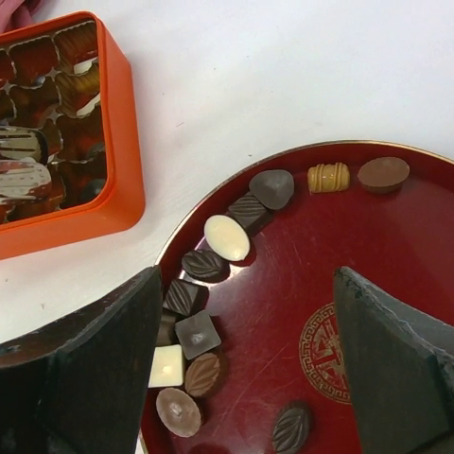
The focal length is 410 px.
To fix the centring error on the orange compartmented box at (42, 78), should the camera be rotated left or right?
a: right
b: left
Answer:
b: left
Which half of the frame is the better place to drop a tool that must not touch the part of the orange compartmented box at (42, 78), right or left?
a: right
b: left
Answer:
a: right
